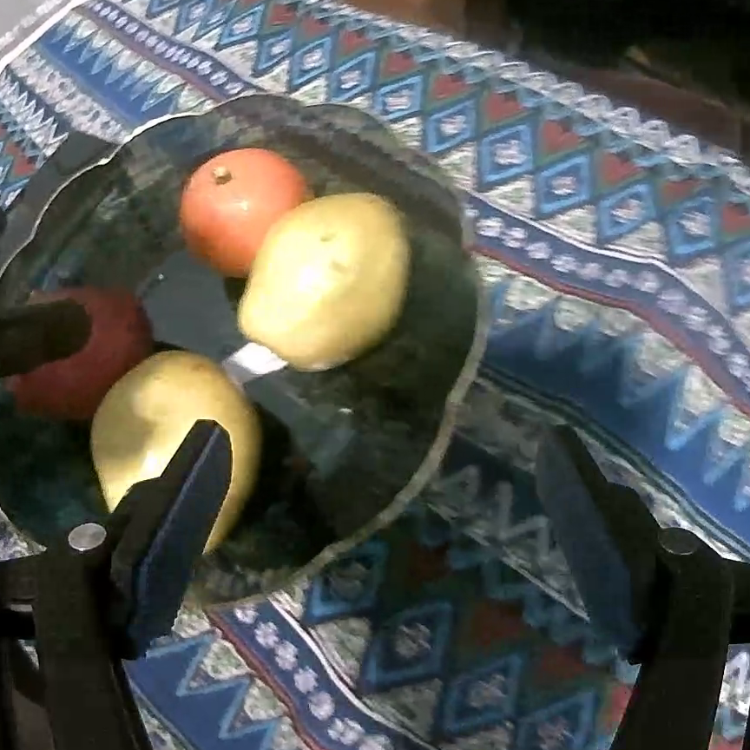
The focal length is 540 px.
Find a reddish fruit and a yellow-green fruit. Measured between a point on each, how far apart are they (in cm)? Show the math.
Reddish fruit: pixel (237, 195), depth ≈ 23.2 cm
Yellow-green fruit: pixel (328, 278), depth ≈ 19.6 cm
Gap in the image plane ≈ 5.9 cm
Depth gap = 23.2 - 19.6 = 3.6 cm
Straight-line distance = √(gap in the image plane² + depth gap²) = √(5.9² + 3.6²) = 6.9 cm
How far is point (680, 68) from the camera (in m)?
0.604
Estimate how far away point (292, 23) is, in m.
0.335
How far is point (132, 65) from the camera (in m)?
0.363
